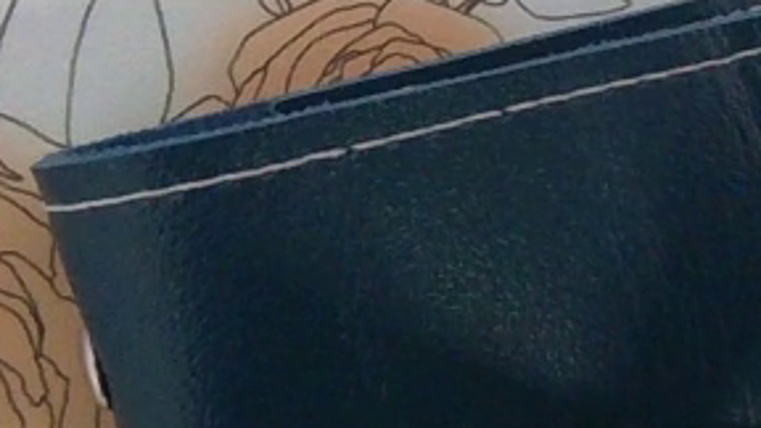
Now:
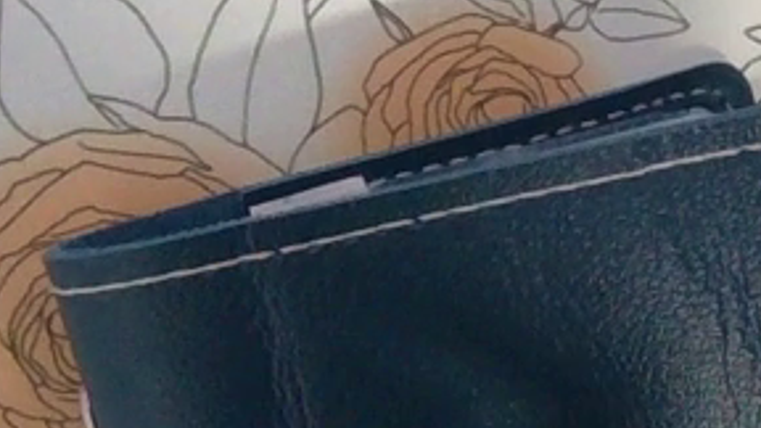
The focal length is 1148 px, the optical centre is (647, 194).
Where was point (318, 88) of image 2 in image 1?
[168, 72]
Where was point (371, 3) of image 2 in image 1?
out of view
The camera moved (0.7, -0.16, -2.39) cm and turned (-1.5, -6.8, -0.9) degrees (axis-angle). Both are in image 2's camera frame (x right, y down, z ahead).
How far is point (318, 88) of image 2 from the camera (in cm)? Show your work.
Same point in image 1: (168, 72)
Lens distortion: small
Corrected for the turn = (168, 72) rotated by (1.5, 6.8, 0.9) degrees = (322, 41)
Parallax in y = 41 − 88 = -47 px
Pixels from centre = 41 − 194 = -153 px
Depth = (focal length × move down − pixels from centre × move ahead) / parallax = (1148 × (-0.16) − (-153) × (-2.39)) / (-47) = (-183.68 − 365.67) / (-47) = -549.35 / (-47) = 11.7 cm
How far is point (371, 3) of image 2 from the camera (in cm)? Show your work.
Same point in image 1: out of view, so can't triangulate
Depth by eye ≈ 11.9 cm
